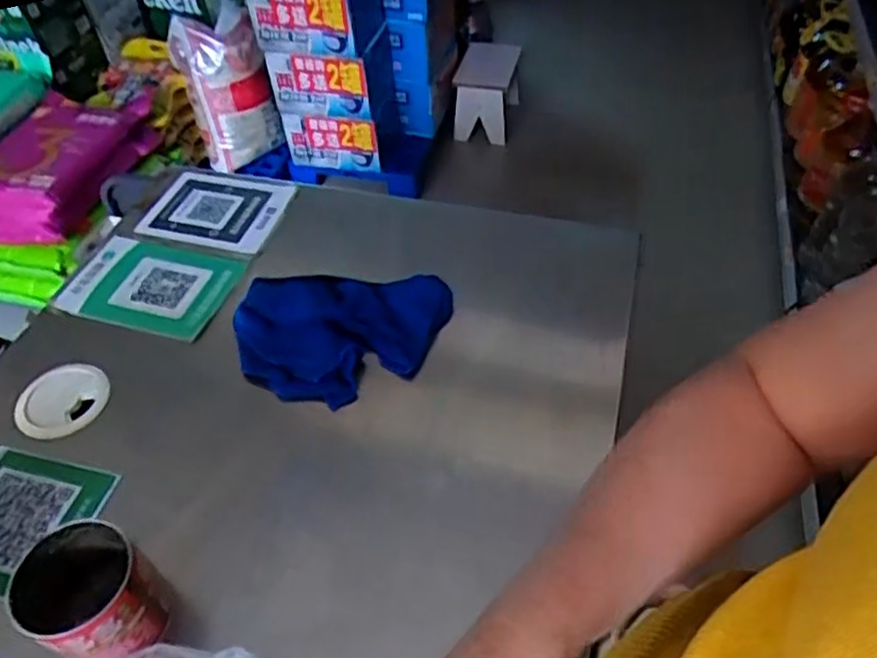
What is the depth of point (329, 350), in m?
0.554
